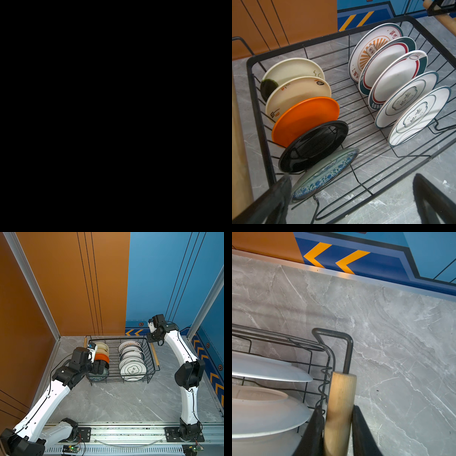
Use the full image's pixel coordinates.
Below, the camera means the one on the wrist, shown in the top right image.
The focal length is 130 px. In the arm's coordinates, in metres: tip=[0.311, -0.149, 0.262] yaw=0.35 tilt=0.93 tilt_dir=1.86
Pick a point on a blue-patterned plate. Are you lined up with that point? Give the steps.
Blue-patterned plate: pixel (325, 174)
Where the gripper would land if lowered straight down: (343, 179)
Gap right in the image ≈ -0.036 m
Gap up in the image ≈ 0.008 m
Image right, in the arm's axes = (cos(yaw), sin(yaw)) = (cos(0.35), sin(0.35)) = (0.939, 0.343)
Image up, in the arm's axes = (-sin(yaw), cos(yaw)) = (-0.343, 0.939)
Move = gap right * image right + gap up * image up = -0.036 * (0.939, 0.343) + 0.008 * (-0.343, 0.939) = (-0.037, -0.005) m
Target = tip + move = (0.311, -0.149) + (-0.037, -0.005) = (0.274, -0.154) m
Length of the move = sqrt((-0.037)^2 + (-0.005)^2) = 0.037 m
Lined up (within 0.02 m)? 0.037 >= 0.02, so no
